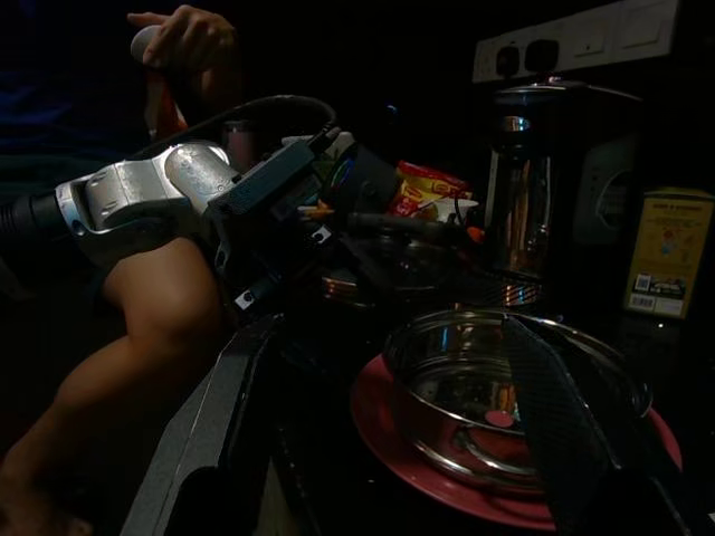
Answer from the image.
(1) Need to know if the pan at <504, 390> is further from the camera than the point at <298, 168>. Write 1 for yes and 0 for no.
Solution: 1
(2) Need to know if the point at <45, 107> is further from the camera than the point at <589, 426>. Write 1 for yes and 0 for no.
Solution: 1
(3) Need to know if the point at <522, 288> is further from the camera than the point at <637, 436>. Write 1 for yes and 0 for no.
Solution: 1
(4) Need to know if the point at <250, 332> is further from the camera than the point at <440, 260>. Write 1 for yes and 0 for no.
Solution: 0
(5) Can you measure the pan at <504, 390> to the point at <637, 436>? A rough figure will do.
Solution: 27 centimeters
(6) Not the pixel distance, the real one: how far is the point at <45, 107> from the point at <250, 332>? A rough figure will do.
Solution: 84 centimeters
